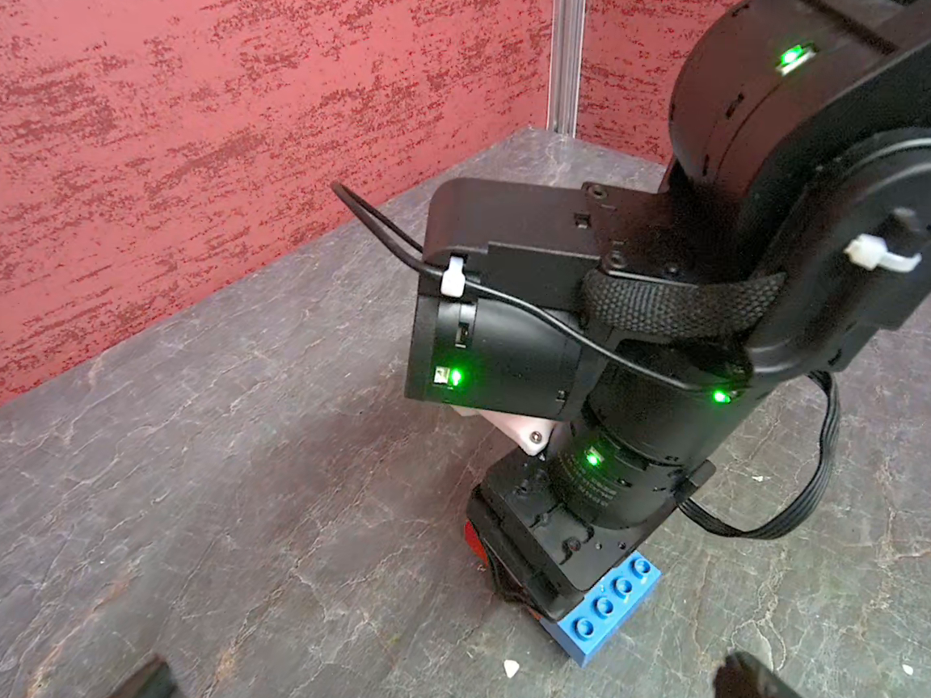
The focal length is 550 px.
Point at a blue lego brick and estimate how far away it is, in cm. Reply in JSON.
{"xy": [623, 589], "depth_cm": 29.5}
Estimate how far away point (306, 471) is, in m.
0.418
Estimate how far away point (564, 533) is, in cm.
24.7
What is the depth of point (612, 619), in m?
0.289
